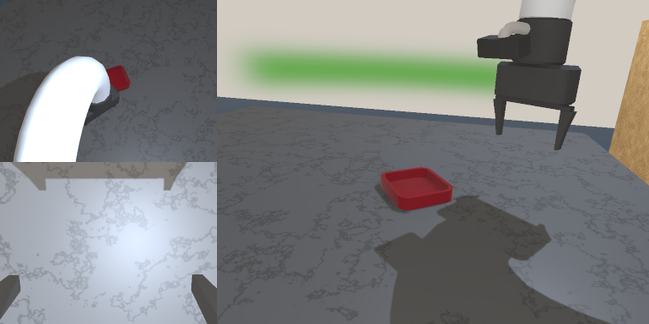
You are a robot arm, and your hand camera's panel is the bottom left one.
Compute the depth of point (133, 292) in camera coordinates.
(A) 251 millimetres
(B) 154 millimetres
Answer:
(A) 251 millimetres
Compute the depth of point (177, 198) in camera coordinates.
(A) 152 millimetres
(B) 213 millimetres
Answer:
(B) 213 millimetres
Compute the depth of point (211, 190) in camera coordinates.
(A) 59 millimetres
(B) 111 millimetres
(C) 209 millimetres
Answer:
(C) 209 millimetres
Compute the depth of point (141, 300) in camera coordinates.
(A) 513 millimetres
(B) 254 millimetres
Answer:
(B) 254 millimetres
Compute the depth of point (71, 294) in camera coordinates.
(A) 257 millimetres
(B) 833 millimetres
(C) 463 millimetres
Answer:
(A) 257 millimetres
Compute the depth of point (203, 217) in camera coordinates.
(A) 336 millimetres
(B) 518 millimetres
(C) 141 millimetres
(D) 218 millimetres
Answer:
(D) 218 millimetres
